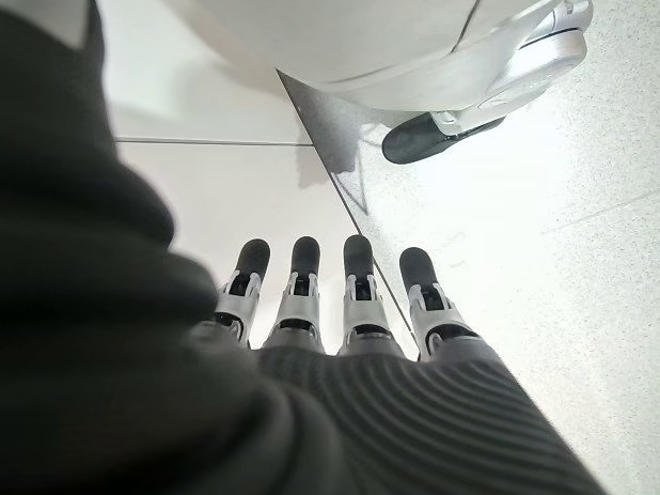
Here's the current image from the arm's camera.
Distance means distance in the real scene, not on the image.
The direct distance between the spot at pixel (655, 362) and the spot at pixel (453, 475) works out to 71 centimeters.
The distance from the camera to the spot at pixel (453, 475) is 5 centimeters.
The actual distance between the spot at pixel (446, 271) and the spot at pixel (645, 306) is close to 30 centimeters.
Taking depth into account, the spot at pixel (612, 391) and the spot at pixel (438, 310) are 66 centimeters apart.
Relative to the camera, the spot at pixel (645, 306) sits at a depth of 52 centimeters.
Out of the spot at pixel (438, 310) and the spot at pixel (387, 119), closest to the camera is the spot at pixel (438, 310).
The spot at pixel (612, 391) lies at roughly 55 centimeters from the camera.
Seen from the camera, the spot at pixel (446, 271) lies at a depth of 58 centimeters.
